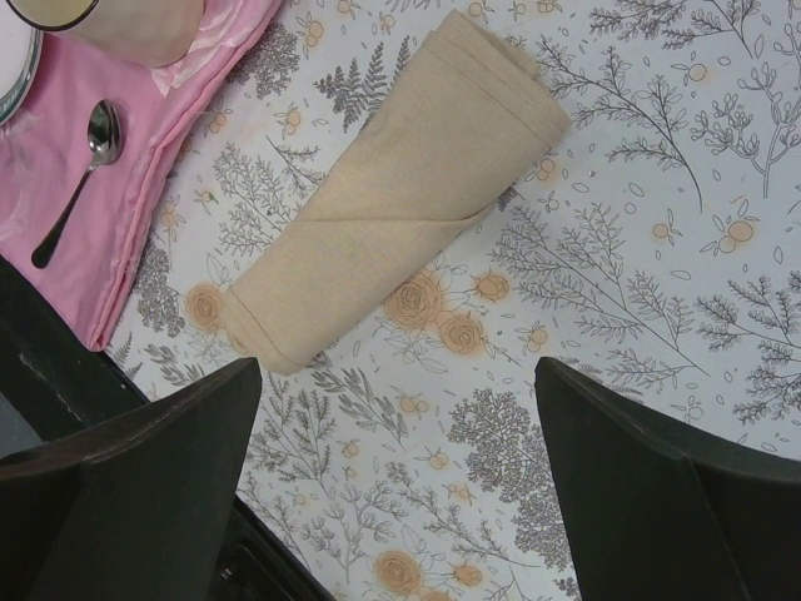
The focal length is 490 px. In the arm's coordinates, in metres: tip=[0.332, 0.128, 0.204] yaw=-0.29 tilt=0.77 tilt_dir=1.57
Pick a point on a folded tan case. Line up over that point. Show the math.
Folded tan case: at (401, 188)
Where the gripper would land: (478, 296)
Offset right in the picture: about -0.047 m
Offset up in the picture: about 0.070 m
Picture right, in the arm's axes = (cos(yaw), sin(yaw)) = (cos(-0.29), sin(-0.29)) = (0.958, -0.286)
Picture up, in the arm's axes = (-sin(yaw), cos(yaw)) = (0.286, 0.958)
Move = offset right * picture right + offset up * picture up = -0.047 * (0.958, -0.286) + 0.070 * (0.286, 0.958) = (-0.025, 0.081) m
Goal = tip + move = (0.332, 0.128) + (-0.025, 0.081) = (0.307, 0.209) m
Length of the move = sqrt((-0.025)^2 + 0.081^2) = 0.085 m
Lined up to begin with (within 0.02 m)? 0.085 >= 0.02, so no
